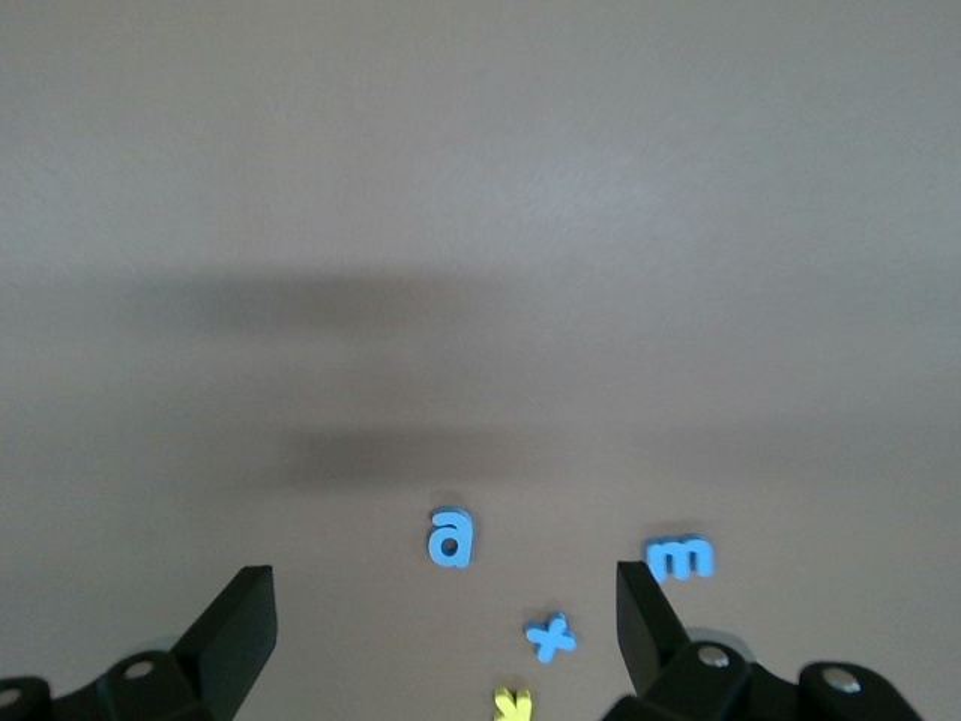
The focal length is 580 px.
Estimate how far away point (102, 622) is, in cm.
33.4
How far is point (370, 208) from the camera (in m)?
0.294
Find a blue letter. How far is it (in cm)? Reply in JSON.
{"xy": [452, 536], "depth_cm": 32.2}
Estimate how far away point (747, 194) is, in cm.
29.7
